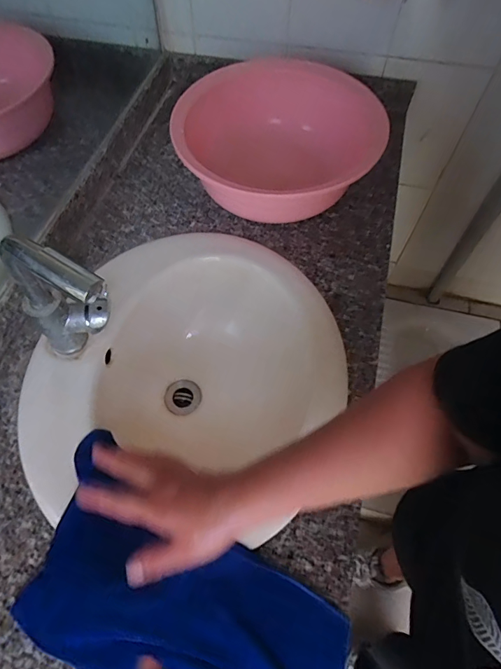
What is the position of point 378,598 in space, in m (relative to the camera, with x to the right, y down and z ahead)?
(0.308, 0.636, 1.061)

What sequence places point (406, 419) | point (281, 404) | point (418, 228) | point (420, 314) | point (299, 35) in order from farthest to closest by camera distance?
point (420, 314), point (418, 228), point (299, 35), point (281, 404), point (406, 419)

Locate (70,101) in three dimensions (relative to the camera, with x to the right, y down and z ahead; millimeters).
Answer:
(-397, -514, 866)

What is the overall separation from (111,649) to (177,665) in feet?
0.22

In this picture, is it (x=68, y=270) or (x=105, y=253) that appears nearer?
(x=68, y=270)

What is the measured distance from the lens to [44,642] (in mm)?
430

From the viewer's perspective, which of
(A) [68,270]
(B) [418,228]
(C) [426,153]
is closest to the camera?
(A) [68,270]

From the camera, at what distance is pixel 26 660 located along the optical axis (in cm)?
43.3

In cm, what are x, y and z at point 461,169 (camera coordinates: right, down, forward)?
(52.5, -41.2, 103.4)

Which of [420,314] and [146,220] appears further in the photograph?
[420,314]

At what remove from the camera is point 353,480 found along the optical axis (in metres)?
0.38

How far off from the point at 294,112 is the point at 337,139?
103 mm

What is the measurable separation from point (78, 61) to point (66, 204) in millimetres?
447

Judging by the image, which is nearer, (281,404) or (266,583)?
(266,583)

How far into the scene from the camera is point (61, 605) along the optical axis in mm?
434

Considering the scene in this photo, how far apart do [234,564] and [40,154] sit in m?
0.78

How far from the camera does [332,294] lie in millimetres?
647

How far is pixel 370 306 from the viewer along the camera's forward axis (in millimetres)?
639

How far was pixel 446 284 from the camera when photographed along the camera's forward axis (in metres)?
1.31

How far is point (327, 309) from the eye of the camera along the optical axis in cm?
62.7

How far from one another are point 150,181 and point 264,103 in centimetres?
25.6

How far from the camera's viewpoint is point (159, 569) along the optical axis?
0.36 metres

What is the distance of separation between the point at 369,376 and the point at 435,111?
66.1 centimetres
